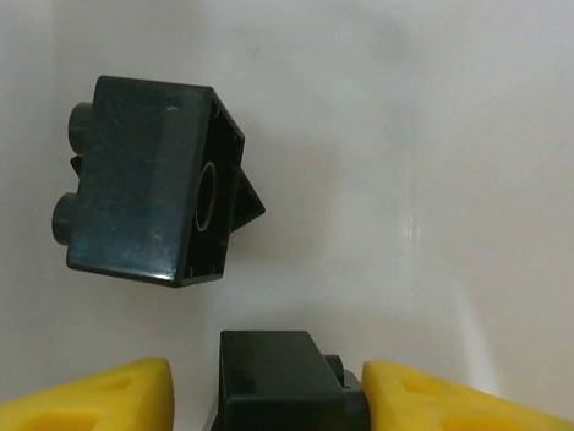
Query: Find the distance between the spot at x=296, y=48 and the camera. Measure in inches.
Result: Roughly 5.2 in
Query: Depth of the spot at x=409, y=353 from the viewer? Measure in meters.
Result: Roughly 0.132 m
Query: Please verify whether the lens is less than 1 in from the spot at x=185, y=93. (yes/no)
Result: No
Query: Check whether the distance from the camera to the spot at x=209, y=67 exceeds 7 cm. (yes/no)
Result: Yes
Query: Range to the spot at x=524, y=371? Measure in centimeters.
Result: Roughly 13.6 cm
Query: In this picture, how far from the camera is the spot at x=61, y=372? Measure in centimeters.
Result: Roughly 12.4 cm
